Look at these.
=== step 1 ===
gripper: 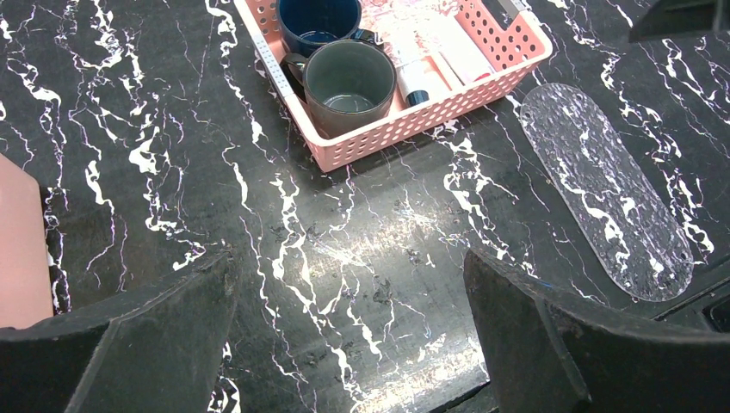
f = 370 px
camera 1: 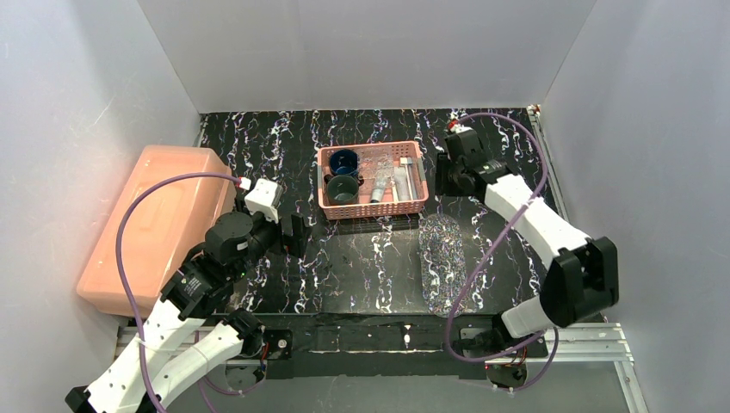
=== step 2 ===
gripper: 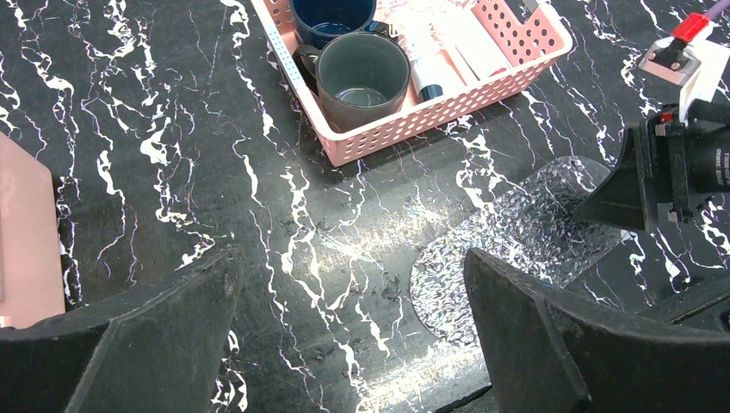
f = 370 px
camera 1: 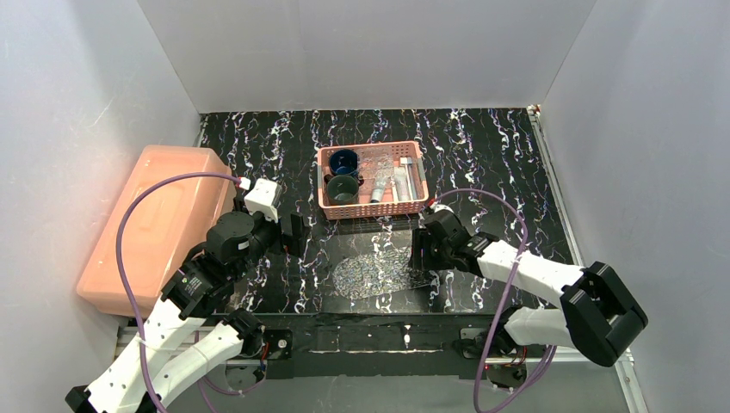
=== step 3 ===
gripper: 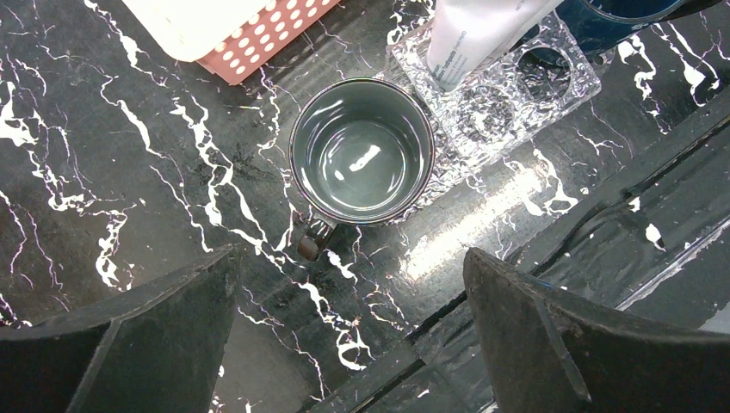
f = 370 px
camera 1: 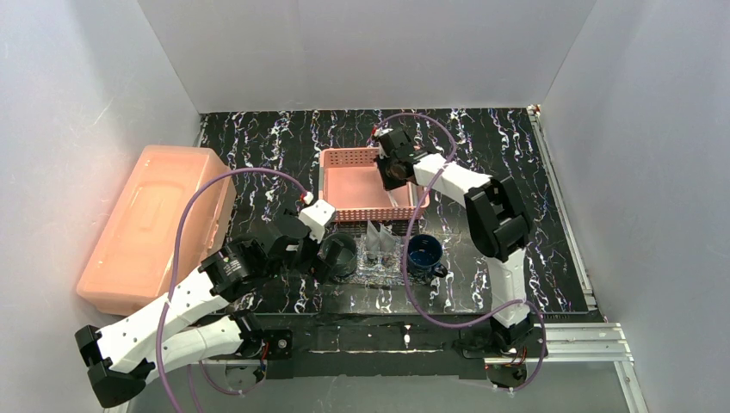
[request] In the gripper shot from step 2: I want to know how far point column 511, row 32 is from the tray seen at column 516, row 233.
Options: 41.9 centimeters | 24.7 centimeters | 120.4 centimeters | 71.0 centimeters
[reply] 24.7 centimeters
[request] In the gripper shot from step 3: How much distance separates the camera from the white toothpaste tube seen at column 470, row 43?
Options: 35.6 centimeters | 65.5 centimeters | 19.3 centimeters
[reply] 19.3 centimeters
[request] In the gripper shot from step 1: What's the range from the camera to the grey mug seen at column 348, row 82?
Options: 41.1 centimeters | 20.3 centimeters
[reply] 41.1 centimeters
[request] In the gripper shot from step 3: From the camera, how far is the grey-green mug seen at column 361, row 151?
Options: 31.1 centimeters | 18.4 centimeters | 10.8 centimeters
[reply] 31.1 centimeters
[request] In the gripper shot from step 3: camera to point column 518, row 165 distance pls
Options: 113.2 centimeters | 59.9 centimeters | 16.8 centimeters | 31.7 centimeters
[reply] 31.7 centimeters
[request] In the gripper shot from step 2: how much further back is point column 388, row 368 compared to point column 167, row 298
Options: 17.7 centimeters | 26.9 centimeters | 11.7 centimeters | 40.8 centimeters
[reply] 26.9 centimeters
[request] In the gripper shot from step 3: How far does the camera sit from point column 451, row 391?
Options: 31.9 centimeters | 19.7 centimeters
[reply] 31.9 centimeters
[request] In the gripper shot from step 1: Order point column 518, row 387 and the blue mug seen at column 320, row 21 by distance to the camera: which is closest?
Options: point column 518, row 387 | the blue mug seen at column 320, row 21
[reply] point column 518, row 387
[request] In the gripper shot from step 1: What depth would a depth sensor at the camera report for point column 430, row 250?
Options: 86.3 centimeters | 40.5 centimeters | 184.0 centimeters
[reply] 40.5 centimeters
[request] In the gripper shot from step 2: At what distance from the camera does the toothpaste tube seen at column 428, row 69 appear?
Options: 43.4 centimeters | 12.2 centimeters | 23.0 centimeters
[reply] 43.4 centimeters
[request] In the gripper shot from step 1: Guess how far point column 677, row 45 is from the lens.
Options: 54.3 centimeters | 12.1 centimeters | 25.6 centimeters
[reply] 54.3 centimeters
